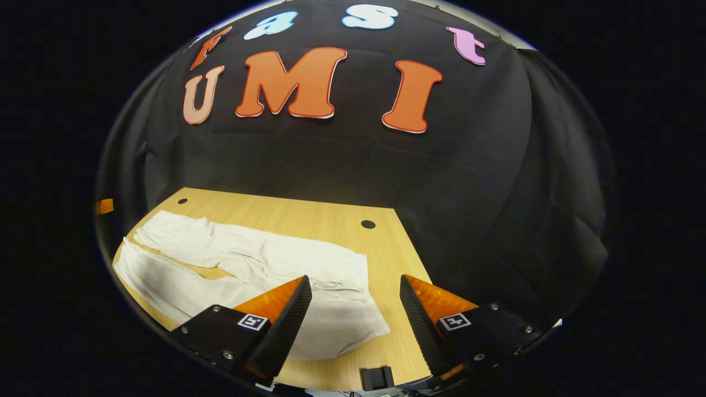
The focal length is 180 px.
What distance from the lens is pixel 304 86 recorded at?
0.369m

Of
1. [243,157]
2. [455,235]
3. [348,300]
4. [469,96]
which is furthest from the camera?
[455,235]

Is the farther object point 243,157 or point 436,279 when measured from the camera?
point 436,279

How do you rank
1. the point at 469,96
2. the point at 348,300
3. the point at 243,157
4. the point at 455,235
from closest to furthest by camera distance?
the point at 348,300
the point at 469,96
the point at 243,157
the point at 455,235

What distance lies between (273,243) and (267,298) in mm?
361

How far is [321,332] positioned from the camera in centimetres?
21.9

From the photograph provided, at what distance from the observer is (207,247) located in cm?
32.9

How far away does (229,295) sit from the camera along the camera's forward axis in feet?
0.765

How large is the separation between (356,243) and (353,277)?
146mm

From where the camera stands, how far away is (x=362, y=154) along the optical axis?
20.47 inches

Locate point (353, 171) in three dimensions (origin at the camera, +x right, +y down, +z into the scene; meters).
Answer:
(-0.002, -0.117, 0.564)

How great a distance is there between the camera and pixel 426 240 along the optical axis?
0.755m

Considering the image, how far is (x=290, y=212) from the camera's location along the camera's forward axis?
0.588 m

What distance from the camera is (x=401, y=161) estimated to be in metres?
0.536

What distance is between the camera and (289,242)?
0.441 metres

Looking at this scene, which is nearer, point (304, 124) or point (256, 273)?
point (256, 273)

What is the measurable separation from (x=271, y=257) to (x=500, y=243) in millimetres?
901

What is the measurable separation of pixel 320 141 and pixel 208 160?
0.470 m

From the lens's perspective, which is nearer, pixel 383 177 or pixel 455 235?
pixel 383 177

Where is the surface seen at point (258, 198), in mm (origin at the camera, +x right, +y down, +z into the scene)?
(-380, -21, 628)

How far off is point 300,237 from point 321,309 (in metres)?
0.256

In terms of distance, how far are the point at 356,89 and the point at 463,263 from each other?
36.73 inches

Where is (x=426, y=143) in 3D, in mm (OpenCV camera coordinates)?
(225, -212, 494)
